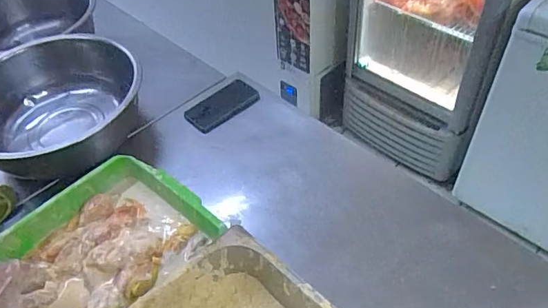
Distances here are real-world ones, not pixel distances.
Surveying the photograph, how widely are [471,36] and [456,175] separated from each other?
20.45 inches

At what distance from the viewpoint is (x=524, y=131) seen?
1465 mm

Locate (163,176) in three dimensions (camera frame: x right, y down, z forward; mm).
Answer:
(-180, 37, 751)

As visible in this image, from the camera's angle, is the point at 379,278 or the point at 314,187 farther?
the point at 314,187

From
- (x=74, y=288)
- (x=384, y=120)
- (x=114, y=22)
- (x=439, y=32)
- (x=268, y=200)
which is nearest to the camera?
(x=74, y=288)

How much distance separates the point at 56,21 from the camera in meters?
1.238

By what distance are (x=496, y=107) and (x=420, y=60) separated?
1.144 ft

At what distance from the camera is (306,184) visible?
2.917 feet

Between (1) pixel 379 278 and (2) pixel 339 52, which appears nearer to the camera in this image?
(1) pixel 379 278

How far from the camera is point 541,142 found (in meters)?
1.441

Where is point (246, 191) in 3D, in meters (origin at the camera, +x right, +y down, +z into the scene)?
(-0.054, 0.074, 0.890)

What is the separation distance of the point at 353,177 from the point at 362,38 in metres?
1.083

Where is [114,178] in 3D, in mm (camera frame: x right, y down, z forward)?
(-273, 42, 785)

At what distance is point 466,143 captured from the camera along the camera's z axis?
66.96 inches

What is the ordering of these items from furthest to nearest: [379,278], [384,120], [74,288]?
[384,120] > [379,278] > [74,288]

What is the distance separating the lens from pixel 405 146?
1.854 meters

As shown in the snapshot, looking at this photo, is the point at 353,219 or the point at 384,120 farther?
the point at 384,120

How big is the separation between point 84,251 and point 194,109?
0.436 metres

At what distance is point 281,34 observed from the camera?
1.864 metres

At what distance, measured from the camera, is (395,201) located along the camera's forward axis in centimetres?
81.7

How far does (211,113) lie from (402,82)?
104.5 centimetres

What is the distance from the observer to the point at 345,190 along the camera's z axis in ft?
2.804

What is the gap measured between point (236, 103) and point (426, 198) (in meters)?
0.469
